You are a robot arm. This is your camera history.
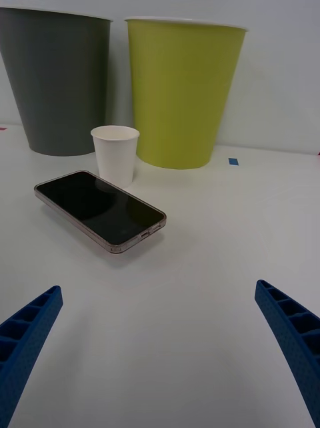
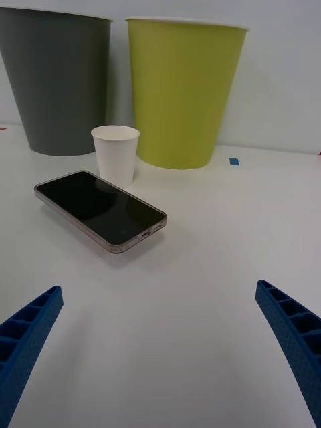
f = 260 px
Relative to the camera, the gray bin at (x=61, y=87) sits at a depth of 439 millimeters.
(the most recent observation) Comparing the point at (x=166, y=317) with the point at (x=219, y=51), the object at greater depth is the point at (x=219, y=51).
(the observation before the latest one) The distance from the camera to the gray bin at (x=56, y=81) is 432 millimeters.
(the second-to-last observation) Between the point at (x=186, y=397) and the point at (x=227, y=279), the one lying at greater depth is the point at (x=227, y=279).
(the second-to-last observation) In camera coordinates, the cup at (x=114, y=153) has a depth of 374 millimeters.
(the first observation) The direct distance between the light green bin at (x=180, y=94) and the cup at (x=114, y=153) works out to 150 millimeters.
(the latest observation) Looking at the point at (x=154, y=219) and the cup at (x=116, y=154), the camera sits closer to the point at (x=154, y=219).
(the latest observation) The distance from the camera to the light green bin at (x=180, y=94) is 416 millimeters.
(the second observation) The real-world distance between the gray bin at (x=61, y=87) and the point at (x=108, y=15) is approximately 204 millimeters.
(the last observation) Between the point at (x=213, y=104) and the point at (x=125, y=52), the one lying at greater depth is the point at (x=125, y=52).
